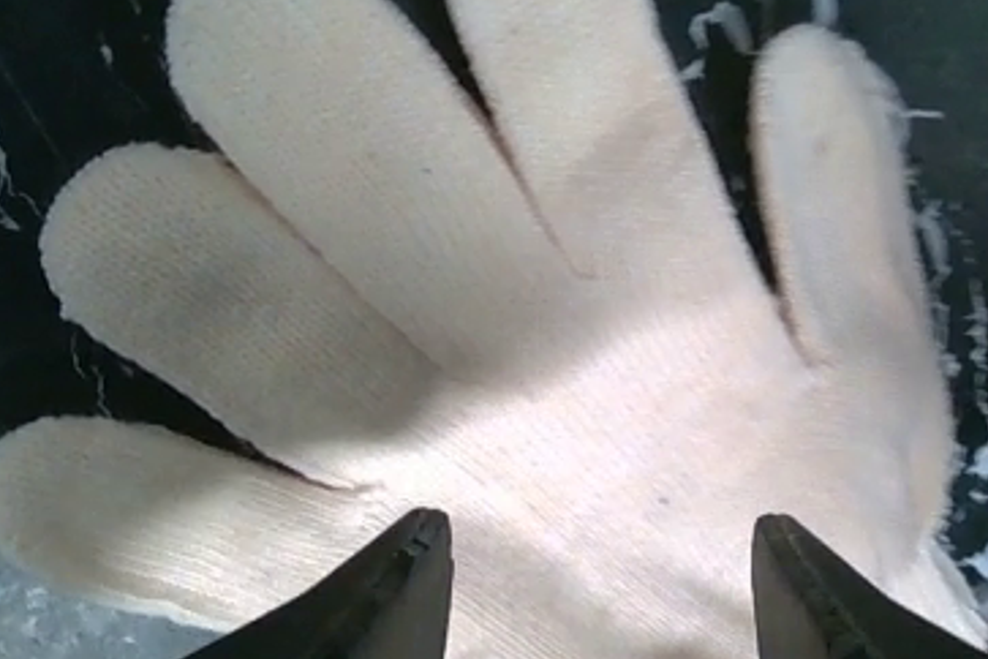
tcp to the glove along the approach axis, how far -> 3.8 centimeters
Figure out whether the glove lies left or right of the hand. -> Left
